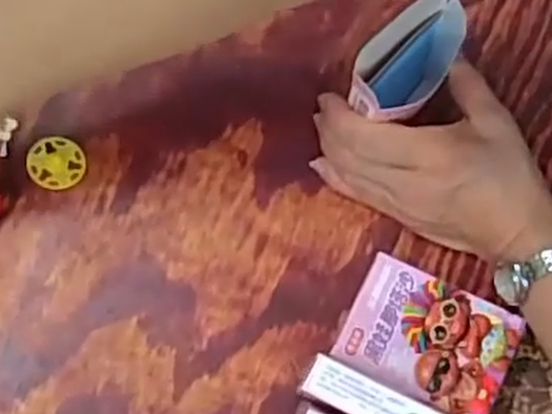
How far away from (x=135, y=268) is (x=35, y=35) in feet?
0.571

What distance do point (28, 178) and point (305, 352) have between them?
0.645 ft

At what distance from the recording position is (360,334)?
0.448 meters

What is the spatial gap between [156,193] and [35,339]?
0.111m

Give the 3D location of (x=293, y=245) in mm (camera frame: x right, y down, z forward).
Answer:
(11, 23, 481)

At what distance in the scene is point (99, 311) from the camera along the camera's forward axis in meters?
0.478

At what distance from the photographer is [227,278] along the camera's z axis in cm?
47.7

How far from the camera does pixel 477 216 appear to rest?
0.436 meters

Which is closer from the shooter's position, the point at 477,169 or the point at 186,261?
the point at 477,169

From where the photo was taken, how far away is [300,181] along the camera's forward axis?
0.489 metres

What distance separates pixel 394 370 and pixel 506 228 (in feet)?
0.327

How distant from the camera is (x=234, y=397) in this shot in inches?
18.22

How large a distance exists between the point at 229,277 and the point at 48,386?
0.120 metres

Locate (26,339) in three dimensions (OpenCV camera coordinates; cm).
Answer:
(-14.5, 7.7, 47.1)

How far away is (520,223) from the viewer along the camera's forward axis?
0.429 metres

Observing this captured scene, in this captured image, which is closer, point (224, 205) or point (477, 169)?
point (477, 169)

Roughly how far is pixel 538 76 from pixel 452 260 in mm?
130

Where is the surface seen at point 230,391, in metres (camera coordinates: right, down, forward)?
(-0.026, 0.106, 0.463)

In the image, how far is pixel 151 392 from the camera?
46.5cm

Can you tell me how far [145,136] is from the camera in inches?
19.87

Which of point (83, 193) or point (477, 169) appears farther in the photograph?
point (83, 193)
